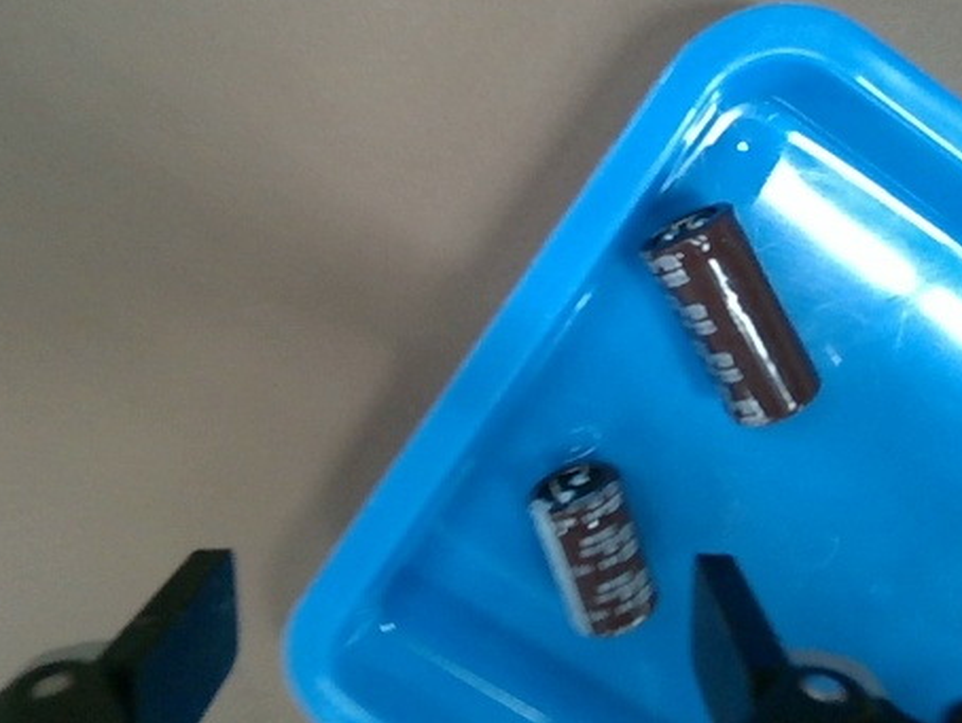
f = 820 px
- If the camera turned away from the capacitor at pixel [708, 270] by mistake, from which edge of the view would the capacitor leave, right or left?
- right
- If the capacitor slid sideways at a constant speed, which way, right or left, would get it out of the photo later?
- left
